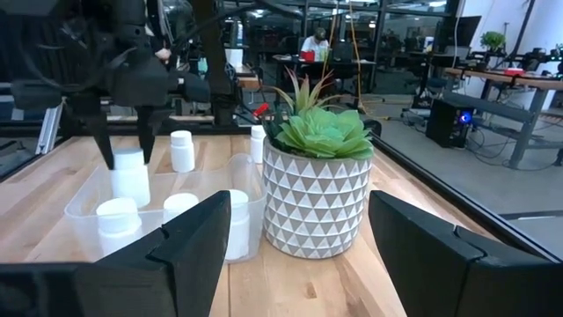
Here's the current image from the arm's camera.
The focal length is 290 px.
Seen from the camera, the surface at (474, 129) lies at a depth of 3.4 m.
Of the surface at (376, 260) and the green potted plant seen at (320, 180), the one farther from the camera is the surface at (376, 260).
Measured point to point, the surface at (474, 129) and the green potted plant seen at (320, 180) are 3.9 m apart.
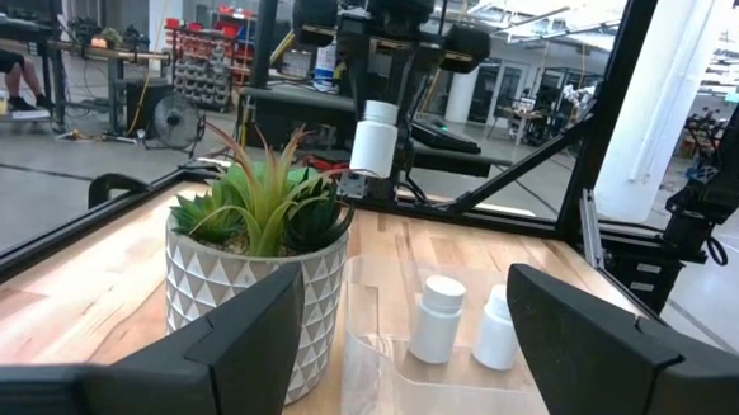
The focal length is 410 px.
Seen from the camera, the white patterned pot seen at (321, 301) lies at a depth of 0.3 m.
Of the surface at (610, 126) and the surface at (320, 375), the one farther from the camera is the surface at (610, 126).
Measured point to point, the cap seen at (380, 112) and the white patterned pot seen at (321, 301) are 0.2 m apart.
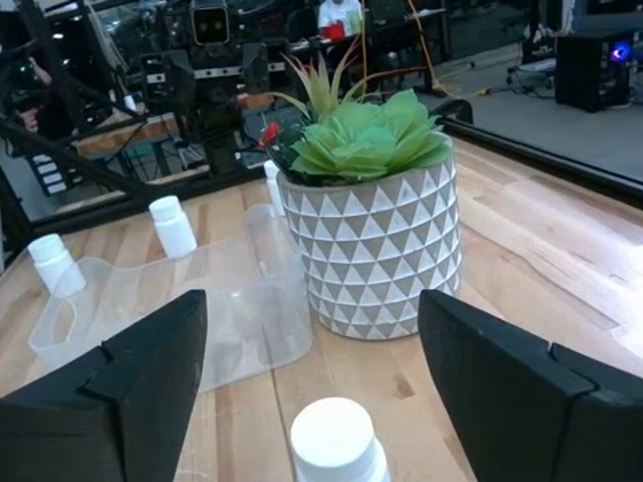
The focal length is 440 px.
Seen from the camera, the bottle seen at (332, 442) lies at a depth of 0.2 m.
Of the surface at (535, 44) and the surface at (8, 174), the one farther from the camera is the surface at (535, 44).
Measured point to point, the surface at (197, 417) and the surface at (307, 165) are 0.2 m apart.
